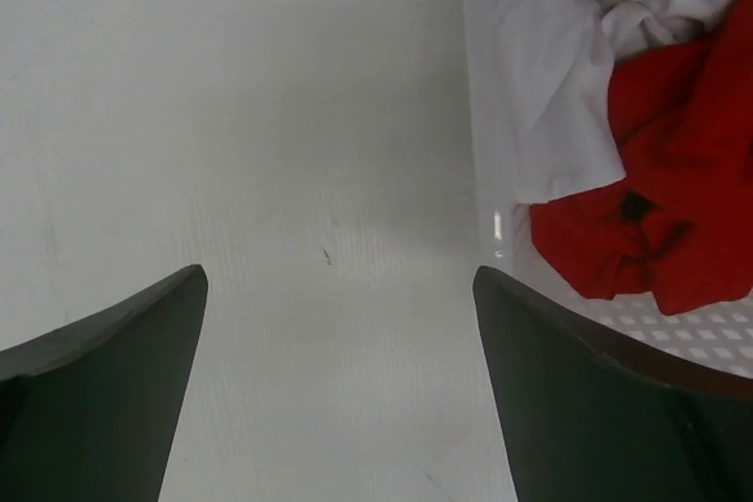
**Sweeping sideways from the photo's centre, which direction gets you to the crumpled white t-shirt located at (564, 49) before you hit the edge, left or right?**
right

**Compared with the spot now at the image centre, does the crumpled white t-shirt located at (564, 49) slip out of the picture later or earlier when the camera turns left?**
earlier

